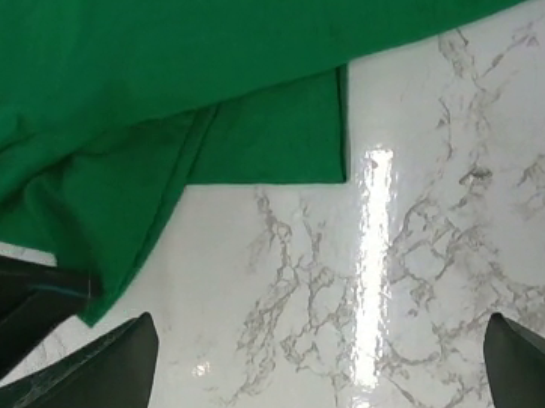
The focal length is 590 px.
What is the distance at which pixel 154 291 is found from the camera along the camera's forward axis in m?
0.324

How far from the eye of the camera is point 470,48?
0.753ft

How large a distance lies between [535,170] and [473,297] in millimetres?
57

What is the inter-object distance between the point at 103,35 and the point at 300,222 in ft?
0.483

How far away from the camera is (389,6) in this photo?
0.244 meters

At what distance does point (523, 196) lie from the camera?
0.731 feet

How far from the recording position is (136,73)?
0.313 m

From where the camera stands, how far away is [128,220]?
325mm

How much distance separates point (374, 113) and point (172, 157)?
0.109 meters

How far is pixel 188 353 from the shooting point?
1.039 feet

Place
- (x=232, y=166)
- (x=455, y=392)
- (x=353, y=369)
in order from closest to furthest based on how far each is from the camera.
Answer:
(x=455, y=392)
(x=353, y=369)
(x=232, y=166)

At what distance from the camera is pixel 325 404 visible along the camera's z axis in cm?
27.6

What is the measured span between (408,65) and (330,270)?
0.314ft

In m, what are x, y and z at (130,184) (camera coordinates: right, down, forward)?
(-0.075, -0.010, 0.321)

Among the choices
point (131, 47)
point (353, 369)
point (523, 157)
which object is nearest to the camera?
point (523, 157)

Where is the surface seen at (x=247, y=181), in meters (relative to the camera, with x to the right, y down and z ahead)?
(-0.011, -0.010, 0.286)

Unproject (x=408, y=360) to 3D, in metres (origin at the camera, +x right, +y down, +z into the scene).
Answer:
(0.060, 0.069, 0.252)

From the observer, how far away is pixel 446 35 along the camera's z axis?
0.234 m

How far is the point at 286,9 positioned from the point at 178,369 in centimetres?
19.3

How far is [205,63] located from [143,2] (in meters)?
0.048

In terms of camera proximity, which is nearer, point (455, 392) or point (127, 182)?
point (455, 392)

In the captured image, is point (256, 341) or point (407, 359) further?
point (256, 341)

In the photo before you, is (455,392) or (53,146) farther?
(53,146)
